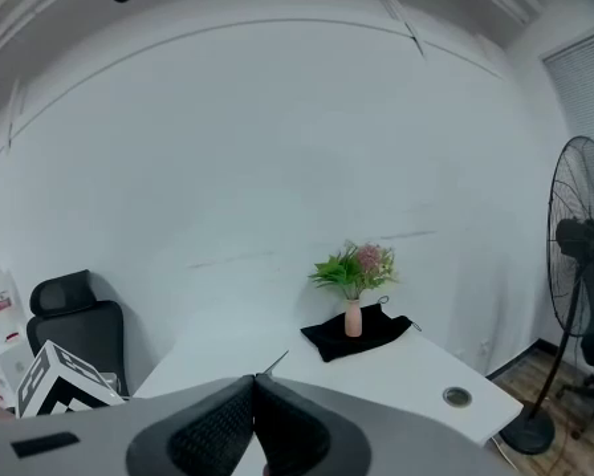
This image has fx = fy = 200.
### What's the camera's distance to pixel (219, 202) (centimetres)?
67.2 cm

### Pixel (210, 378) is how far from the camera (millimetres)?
427 mm

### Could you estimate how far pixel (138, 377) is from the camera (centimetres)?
57.6 cm

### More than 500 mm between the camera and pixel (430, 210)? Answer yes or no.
yes

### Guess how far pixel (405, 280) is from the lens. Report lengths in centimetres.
79.5 cm

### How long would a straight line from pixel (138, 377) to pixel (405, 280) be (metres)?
1.251 m

